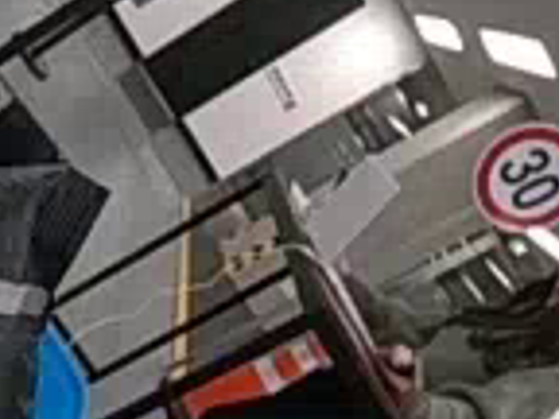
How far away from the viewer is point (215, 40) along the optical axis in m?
6.322

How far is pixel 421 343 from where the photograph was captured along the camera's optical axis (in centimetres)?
204.9

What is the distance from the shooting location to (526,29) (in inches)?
204.92

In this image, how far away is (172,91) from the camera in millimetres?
6315

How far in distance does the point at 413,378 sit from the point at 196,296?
2605 mm

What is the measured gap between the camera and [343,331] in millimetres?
1672

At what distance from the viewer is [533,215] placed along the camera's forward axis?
143.26 inches

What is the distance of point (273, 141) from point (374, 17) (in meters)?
1.119

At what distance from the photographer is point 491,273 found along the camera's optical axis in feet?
20.795

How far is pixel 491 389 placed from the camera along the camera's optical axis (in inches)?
75.90

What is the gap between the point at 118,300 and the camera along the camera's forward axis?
11.389ft

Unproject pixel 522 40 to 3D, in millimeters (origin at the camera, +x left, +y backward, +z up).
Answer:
(-1328, -5351, 953)

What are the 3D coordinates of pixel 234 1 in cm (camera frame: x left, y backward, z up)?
(35.8, -630.4, 149.4)

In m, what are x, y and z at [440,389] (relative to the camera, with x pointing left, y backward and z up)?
(-0.343, -1.968, -0.404)
